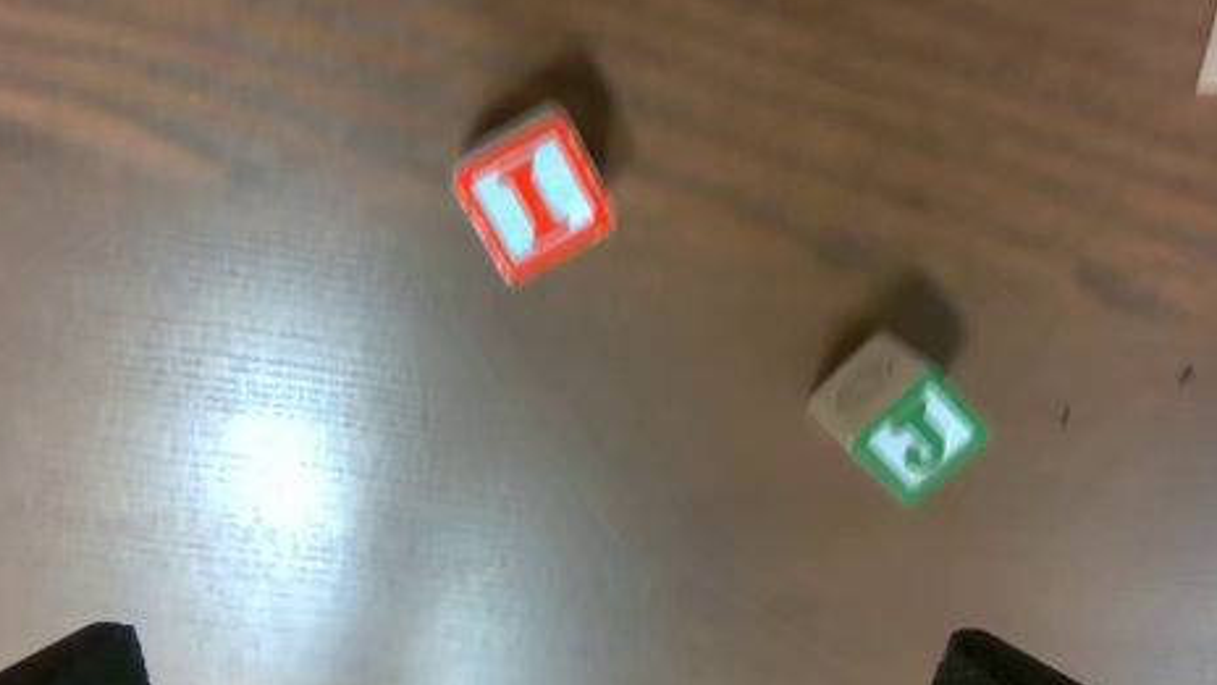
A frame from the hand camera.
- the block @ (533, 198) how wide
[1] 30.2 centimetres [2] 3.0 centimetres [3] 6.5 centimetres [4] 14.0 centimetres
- [2] 3.0 centimetres
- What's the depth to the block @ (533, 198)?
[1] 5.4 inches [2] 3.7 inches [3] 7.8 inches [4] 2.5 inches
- [3] 7.8 inches
